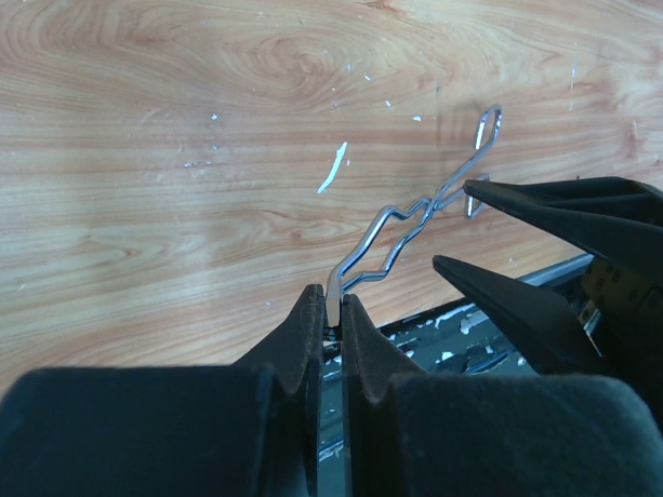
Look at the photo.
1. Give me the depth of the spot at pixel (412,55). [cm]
About 26.0 cm
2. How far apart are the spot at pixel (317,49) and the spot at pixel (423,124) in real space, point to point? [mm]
About 90 mm
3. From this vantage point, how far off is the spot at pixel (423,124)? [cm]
About 27.7 cm
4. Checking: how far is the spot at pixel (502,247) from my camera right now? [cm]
About 35.4 cm
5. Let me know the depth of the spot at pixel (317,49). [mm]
About 224 mm
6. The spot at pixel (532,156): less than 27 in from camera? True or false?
True
